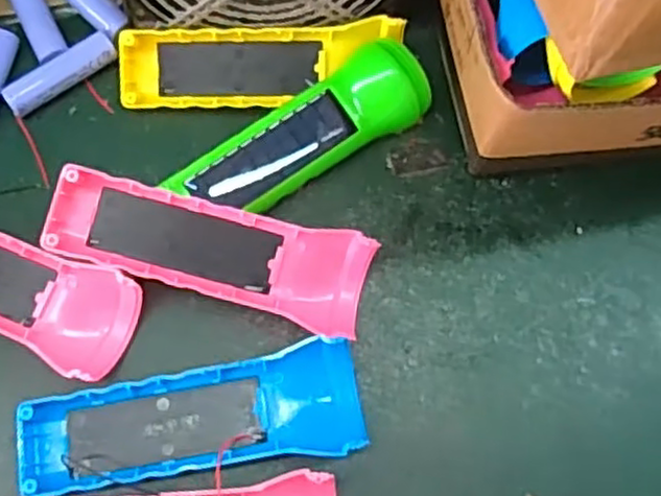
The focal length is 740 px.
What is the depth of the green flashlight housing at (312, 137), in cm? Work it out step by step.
Opposite edges: (184, 195), (406, 46)
True size ≈ 14.2 cm
Size in pixels = √((406 - 184)² + (195 - 46)²) = 267 px
Distance from the camera = focal length · true size / size in pixels = 740 · 14.2 / 267 = 39.4 cm
